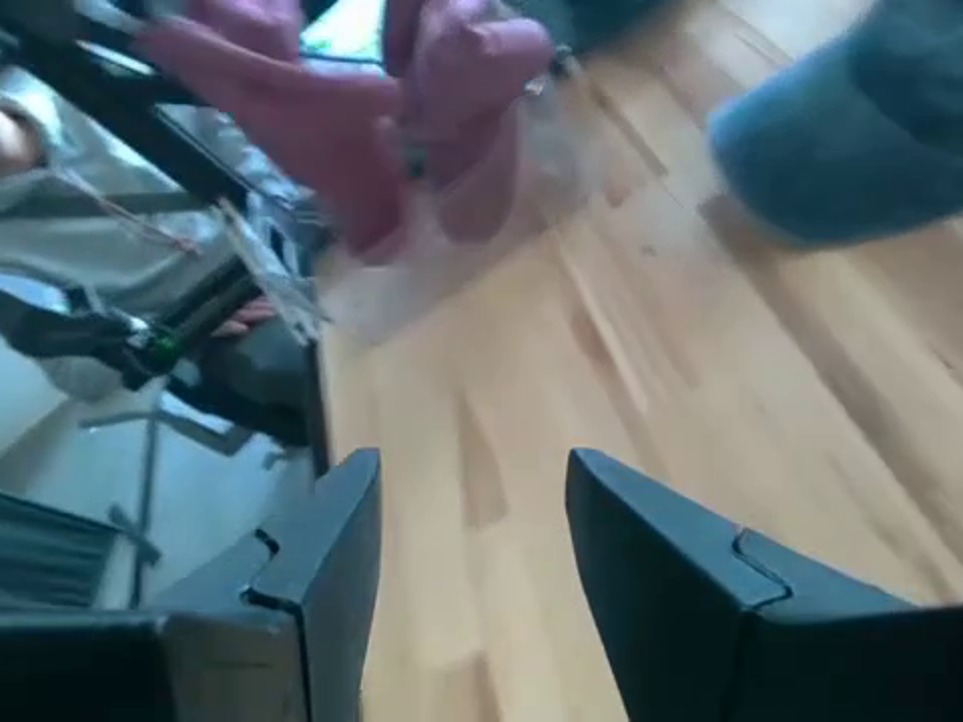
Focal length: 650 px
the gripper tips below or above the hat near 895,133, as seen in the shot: Below.
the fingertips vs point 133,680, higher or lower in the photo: Higher.
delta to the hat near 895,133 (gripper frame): Right 21.9 cm, up 5.1 cm, forward 23.9 cm.
